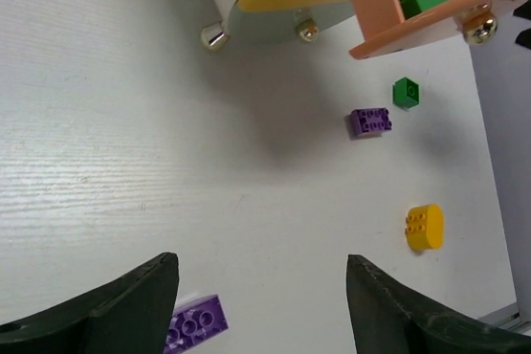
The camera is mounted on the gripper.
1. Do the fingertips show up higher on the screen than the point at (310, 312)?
Yes.
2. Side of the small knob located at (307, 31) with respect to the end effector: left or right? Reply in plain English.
The small knob located at (307, 31) lies to the gripper's right.
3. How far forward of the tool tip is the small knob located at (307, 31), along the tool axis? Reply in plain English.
Projected onto the approach axis, the distance from the fingertips to the small knob located at (307, 31) comes to 30.1 centimetres.
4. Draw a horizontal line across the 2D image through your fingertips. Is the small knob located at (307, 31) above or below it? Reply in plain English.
In the 2D image, the small knob located at (307, 31) is above the fingertips.
